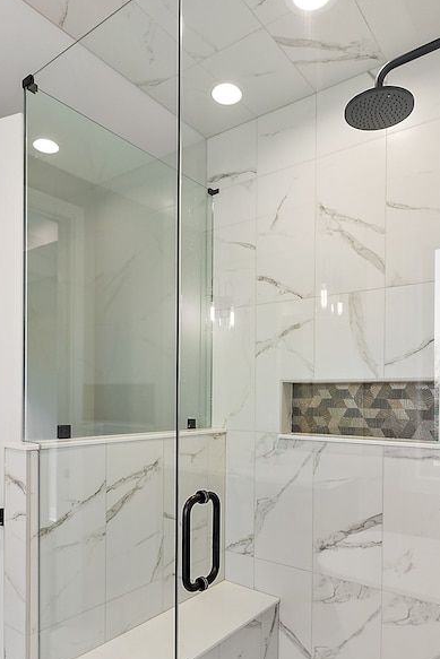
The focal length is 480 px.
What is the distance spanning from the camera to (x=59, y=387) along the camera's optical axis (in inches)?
67.1

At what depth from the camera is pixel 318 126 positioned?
133 centimetres

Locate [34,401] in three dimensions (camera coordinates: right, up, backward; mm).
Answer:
(-658, -267, -1676)

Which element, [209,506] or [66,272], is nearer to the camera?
[209,506]

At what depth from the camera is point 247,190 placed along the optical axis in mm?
1437

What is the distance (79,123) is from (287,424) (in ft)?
4.52

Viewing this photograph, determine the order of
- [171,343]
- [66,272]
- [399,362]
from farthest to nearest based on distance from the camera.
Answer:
[66,272], [171,343], [399,362]

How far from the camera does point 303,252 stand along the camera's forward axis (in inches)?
52.8

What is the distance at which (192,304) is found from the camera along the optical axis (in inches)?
55.7

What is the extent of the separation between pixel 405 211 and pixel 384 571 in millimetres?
935

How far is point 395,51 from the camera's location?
125cm

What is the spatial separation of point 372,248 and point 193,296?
50 cm

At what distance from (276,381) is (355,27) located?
88cm

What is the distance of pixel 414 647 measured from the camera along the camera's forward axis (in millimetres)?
1138

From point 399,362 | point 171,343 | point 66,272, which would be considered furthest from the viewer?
point 66,272

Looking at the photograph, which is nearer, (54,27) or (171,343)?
(171,343)

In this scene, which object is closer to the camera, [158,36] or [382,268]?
[382,268]

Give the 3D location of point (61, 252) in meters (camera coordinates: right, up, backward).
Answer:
(-0.57, 0.26, -1.80)

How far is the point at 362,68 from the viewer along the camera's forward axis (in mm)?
1271

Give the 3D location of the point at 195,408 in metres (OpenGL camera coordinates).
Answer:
(-0.07, -0.24, -1.37)

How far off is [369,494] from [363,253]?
63 centimetres

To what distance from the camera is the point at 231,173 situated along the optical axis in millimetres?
1450

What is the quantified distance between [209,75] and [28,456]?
124 centimetres
